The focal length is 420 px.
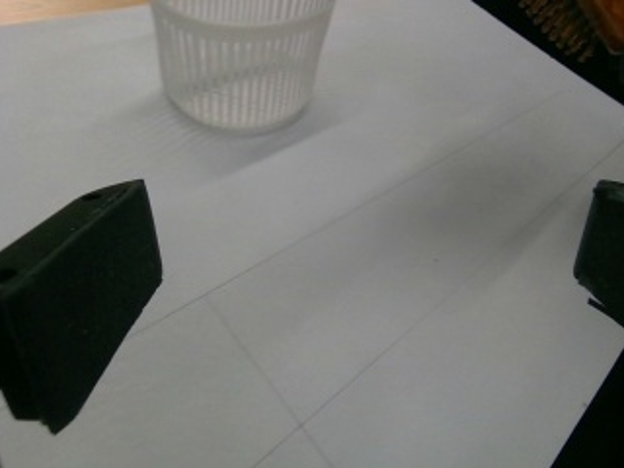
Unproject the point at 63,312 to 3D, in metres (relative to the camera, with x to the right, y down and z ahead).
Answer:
(-0.036, 0.012, 0.065)

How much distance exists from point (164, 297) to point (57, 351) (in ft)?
0.639

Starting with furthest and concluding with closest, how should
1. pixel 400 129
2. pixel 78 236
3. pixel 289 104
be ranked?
pixel 400 129 → pixel 289 104 → pixel 78 236

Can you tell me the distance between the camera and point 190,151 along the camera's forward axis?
0.322 m

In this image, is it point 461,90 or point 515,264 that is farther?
point 461,90

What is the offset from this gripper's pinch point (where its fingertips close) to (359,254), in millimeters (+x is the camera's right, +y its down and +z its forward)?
(22, 19, 188)

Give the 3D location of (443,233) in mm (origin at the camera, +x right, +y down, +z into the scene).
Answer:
(102, -1, 322)

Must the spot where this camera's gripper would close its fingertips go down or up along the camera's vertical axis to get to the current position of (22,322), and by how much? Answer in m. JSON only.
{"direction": "down", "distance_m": 0.016}

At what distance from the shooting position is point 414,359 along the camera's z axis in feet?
0.841

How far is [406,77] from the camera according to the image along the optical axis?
44.1cm

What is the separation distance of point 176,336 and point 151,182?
0.115 metres

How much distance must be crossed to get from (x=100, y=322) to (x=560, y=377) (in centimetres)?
29.0

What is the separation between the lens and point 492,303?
0.957 feet

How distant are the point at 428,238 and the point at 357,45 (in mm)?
256

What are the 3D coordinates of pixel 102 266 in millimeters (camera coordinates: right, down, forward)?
(-35, 5, 73)

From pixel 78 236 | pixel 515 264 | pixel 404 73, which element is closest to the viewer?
pixel 78 236

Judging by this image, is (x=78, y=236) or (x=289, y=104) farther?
(x=289, y=104)

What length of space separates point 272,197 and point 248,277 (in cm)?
6.9

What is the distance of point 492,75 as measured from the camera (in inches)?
18.96

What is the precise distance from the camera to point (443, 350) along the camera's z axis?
0.263 metres

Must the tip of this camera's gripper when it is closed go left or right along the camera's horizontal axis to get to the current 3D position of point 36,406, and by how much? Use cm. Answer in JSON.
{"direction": "left", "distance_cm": 5.1}

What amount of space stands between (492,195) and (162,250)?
26.8cm

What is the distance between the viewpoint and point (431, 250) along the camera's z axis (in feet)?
1.017

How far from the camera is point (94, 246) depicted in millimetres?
71

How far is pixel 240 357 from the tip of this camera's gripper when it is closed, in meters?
0.159

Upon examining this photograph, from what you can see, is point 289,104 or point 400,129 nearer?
point 289,104

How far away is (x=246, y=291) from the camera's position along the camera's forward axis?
0.263 m
